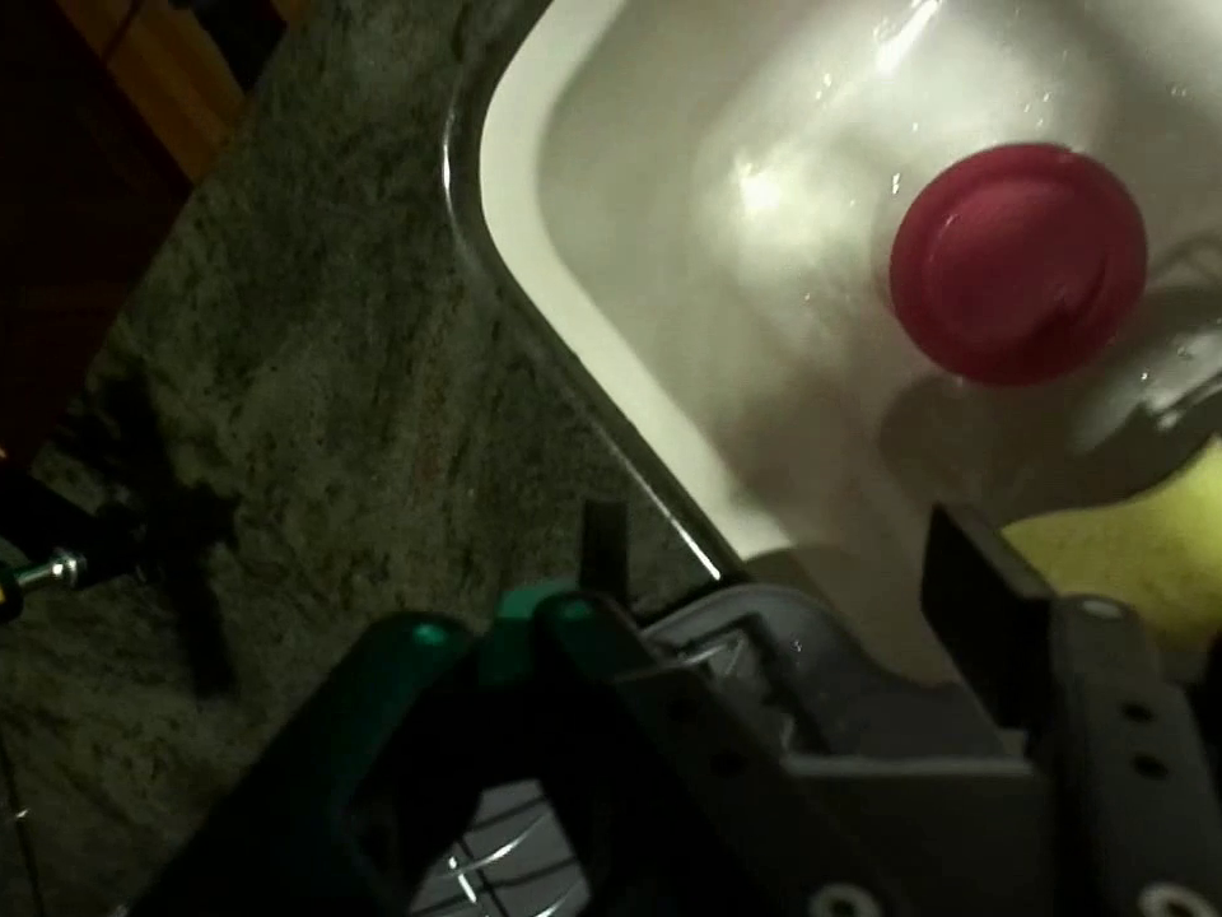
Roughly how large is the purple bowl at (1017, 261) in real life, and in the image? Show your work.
True size ≈ 12.5 cm
Opposite edges: (934, 179), (1102, 348)
Size in pixels = sqrt((1102 - 934)^2 + (348 - 179)^2) = 238 px
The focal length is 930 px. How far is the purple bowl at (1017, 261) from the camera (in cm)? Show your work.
Distance from the camera = focal length * true size / size in pixels = 930 * 12.5 / 238 = 48.8 cm
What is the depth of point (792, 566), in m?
0.414
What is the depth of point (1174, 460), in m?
0.500
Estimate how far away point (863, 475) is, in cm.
52.3
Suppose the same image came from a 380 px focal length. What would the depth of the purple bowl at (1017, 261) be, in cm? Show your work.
Distance from the camera = focal length * true size / size in pixels = 380 * 12.5 / 238 = 20.0 cm
